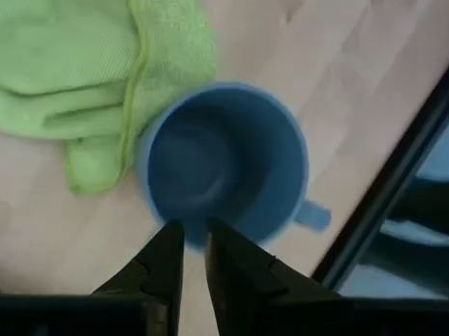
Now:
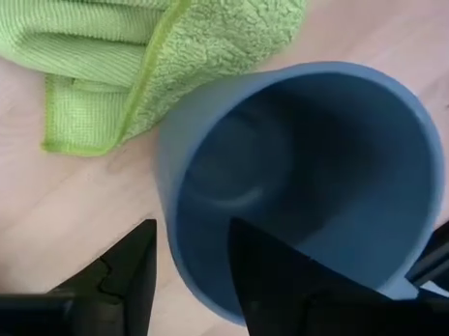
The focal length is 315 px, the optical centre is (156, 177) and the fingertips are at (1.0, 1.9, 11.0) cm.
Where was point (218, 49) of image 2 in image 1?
[169, 92]
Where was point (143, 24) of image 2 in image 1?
[117, 91]
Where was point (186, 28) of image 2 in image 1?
[145, 85]
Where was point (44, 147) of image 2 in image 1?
[71, 191]
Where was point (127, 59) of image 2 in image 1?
[112, 116]
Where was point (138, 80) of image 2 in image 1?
[123, 126]
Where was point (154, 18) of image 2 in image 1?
[123, 86]
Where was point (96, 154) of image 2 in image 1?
[108, 187]
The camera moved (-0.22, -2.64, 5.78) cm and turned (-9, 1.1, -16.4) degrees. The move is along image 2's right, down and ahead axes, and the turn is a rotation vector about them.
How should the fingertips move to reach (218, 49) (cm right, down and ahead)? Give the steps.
Match in image 1: (169, 92)
Lens distortion: small
Corrected for the turn = (169, 92) rotated by (9, -1.1, 16.4) degrees = (196, 44)
Parallax in x = 196 - 218 = -22 px
Pixels from centre = 196 - 156 = 40 px
Depth = (focal length × move right - pixels from centre × move ahead) / parallax = (315 × (-0.22) - 40 × 5.78) / (-22) = (-69.3 - 231.2) / (-22) = -300.5 / (-22) = 13.7 cm
Right of the camera = (x - centre x) × depth / focal length = (218 - 156) × 13.7 / 315 = 2.7 cm
Down from the camera = (y - centre y) × depth / focal length = (49 - 177) × 13.7 / 315 = -5.6 cm
From the fingertips = (right, down, depth) - fingertips = (2.7, -5.6, 13.7) - (1.0, 1.9, 11.0) = (1.7, -7.5, 2.7) cm
Between the fingers? no
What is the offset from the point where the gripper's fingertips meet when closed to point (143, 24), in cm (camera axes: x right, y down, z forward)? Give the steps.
Match in image 1: (117, 91)
Lens distortion: small
Corrected for the turn = (117, 91) rotated by (9, -1.1, 16.4) degrees = (143, 26)
Parallax in y = 26 - 24 = 2 px, too small to triangulate
Depth by eye ≈ 12.9 cm
Right of the camera = (x - centre x) × depth / focal length = (143 - 156) × 12.9 / 315 = -0.5 cm
Down from the camera = (y - centre y) × depth / focal length = (24 - 177) × 12.9 / 315 = -6.3 cm
From the fingertips = (right, down, depth) - fingertips = (-0.5, -6.3, 12.9) - (1.0, 1.9, 11.0) = (-1.5, -8.2, 1.9) cm
Between the fingers? no
